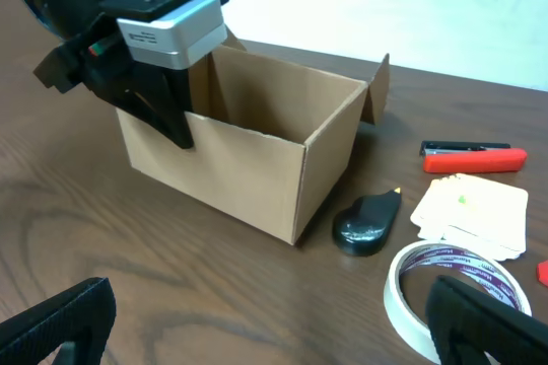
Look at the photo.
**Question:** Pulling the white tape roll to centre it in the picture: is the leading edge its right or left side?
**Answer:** left

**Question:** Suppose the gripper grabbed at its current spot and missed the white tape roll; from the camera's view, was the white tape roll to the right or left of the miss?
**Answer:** right

